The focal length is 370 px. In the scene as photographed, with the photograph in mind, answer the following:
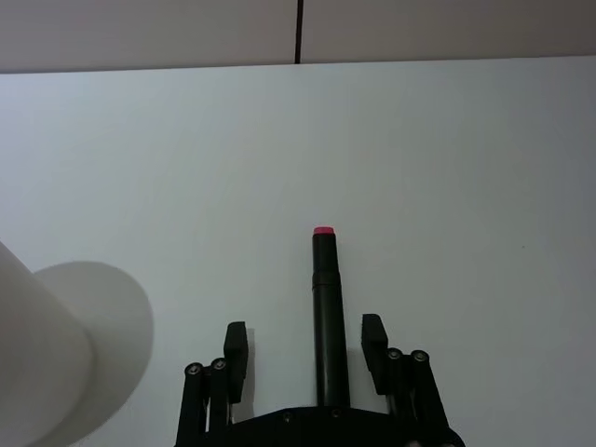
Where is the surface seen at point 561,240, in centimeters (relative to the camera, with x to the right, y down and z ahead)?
(18.4, 1.2, 25.3)

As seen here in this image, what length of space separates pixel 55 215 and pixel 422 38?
0.317 meters

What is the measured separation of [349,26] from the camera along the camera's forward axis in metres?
0.295

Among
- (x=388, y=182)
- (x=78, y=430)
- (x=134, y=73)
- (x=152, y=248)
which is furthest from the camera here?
(x=134, y=73)

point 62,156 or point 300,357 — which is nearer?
point 300,357

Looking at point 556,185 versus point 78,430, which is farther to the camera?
point 556,185

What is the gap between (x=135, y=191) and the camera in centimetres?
25.6

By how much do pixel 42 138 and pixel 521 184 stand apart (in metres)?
0.367

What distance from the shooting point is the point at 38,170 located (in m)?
0.265

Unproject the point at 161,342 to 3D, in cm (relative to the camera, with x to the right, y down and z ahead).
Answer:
(-7.6, 6.7, 20.6)

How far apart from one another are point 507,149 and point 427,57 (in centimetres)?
11.0

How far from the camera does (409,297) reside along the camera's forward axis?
0.745 feet

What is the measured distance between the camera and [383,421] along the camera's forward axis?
0.379 ft

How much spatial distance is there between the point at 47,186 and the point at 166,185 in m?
0.085

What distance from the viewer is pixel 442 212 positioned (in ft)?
0.846

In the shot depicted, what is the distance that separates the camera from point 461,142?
0.953ft

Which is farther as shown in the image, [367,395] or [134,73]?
[134,73]

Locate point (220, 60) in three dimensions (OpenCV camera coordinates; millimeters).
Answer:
(-65, -139, 310)

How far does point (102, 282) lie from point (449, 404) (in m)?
0.213

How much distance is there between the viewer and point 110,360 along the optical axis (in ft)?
0.656

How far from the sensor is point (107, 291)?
0.219 metres

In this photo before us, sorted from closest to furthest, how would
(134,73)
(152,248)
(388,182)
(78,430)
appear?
(78,430)
(152,248)
(388,182)
(134,73)

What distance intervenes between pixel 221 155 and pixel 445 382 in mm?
210
